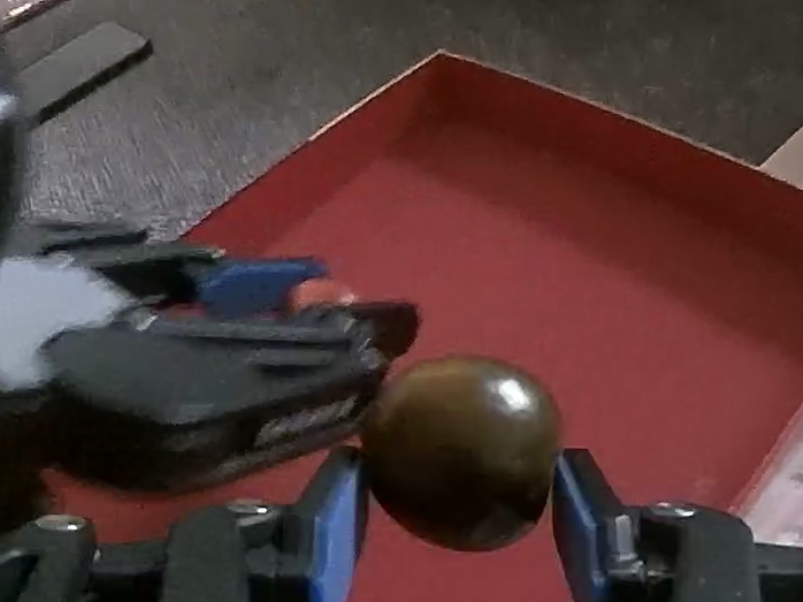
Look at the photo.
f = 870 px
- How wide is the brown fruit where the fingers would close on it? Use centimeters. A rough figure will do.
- 3cm
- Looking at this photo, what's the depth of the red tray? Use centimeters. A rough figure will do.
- 32cm
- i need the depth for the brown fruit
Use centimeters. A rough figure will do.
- 13cm
